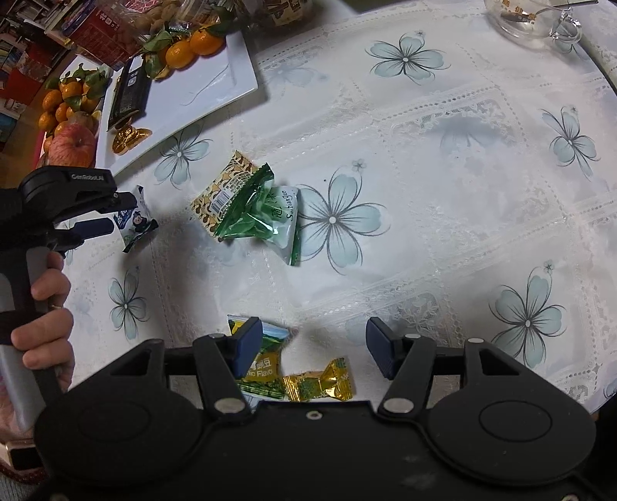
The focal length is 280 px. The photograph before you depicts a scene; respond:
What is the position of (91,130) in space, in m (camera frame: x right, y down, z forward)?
(-0.348, -0.188, 0.314)

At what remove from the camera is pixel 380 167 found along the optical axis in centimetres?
22.3

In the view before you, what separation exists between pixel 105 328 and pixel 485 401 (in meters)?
0.386

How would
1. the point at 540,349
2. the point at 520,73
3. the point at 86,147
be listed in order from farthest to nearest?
the point at 86,147 → the point at 520,73 → the point at 540,349

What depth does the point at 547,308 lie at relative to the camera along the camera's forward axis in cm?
17.6

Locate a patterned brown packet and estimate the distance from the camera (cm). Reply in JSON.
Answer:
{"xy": [220, 194], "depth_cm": 23.3}

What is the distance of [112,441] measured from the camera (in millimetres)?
36

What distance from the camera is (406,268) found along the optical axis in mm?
210

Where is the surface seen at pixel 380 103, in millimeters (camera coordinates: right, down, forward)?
(57, -133, 228)

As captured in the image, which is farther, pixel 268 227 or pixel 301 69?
pixel 301 69

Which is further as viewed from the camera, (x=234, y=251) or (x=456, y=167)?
(x=234, y=251)

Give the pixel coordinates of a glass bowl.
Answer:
[529,18]

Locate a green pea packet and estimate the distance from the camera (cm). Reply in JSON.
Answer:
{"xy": [263, 366], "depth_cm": 20.6}

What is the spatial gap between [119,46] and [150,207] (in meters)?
0.311

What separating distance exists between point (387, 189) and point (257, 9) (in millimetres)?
246

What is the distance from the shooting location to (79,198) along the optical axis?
0.153 metres

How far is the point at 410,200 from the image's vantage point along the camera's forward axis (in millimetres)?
214

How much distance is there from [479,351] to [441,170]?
0.172m

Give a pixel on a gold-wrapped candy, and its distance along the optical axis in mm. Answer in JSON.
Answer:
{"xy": [320, 382], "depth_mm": 199}

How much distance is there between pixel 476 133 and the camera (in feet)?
0.671

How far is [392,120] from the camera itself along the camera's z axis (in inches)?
8.81
